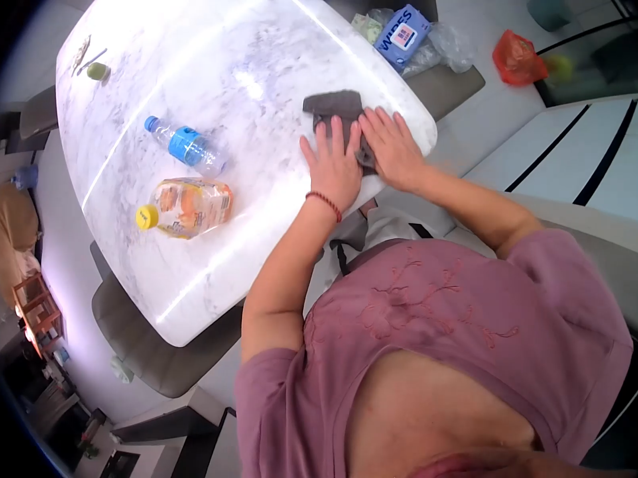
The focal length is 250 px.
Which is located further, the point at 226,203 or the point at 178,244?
the point at 178,244

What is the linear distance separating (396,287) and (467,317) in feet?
0.267

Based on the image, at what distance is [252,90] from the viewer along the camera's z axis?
1.288ft

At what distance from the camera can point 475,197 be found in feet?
0.990

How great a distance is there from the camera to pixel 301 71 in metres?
0.378

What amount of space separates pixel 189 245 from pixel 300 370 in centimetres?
37.7

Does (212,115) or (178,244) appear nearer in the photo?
(212,115)

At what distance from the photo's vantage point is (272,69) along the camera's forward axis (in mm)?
381

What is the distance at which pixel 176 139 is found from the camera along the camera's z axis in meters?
0.360

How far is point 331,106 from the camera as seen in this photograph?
365 mm

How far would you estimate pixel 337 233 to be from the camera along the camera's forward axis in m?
1.231

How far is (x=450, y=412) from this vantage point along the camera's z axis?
0.121 meters

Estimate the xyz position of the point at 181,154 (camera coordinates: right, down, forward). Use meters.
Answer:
(-0.249, -0.146, 0.369)

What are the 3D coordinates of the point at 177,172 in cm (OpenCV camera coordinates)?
(-30.2, -13.5, 44.4)

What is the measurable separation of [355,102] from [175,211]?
367 mm

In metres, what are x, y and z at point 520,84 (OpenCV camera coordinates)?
(1.198, -0.962, 0.886)

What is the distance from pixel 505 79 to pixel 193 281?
174.5 cm

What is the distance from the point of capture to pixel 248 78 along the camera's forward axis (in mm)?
385

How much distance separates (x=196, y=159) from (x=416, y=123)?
0.394m

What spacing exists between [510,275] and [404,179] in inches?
9.33
